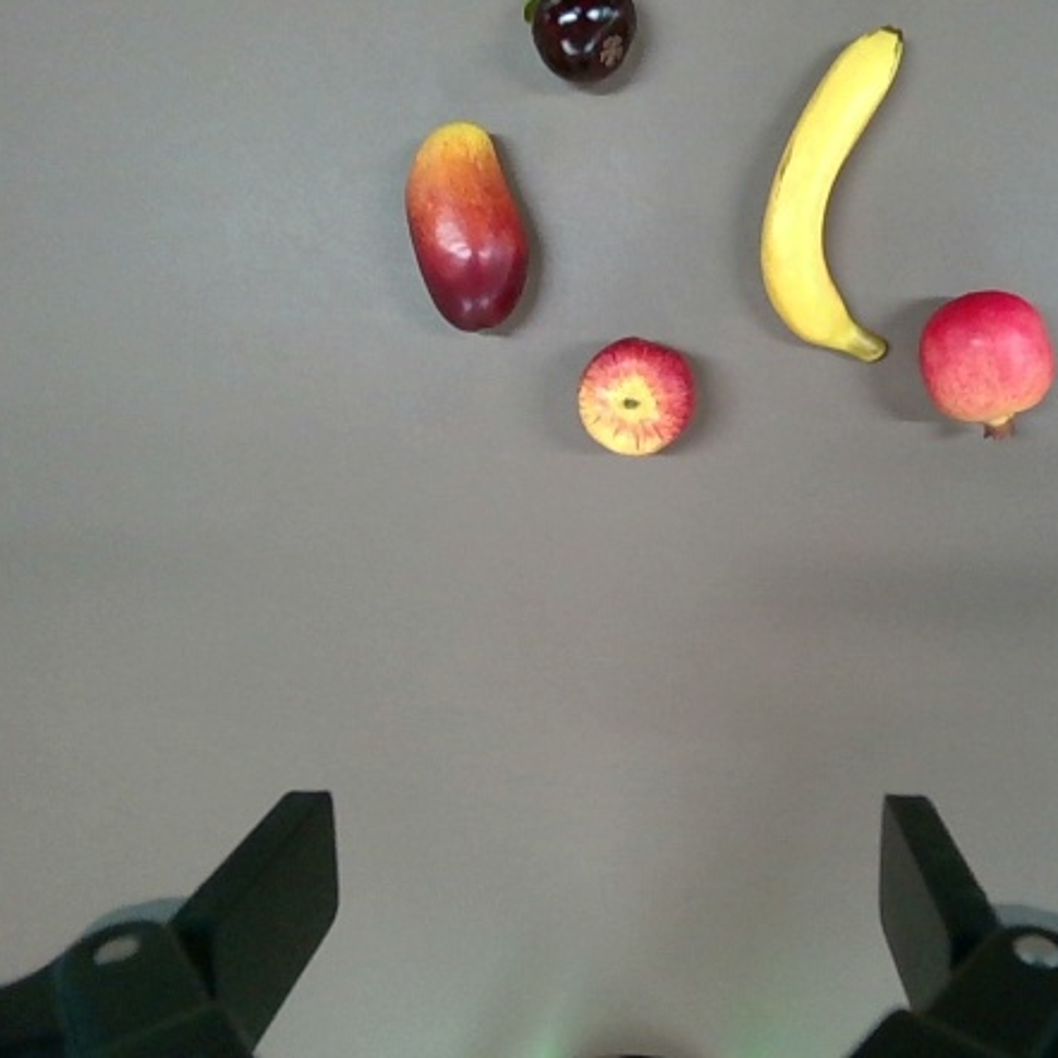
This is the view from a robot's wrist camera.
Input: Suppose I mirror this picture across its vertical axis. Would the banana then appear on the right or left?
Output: Left
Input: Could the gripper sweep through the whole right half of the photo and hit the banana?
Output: Yes
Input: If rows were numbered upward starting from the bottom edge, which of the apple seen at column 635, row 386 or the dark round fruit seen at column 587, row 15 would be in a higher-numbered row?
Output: The dark round fruit
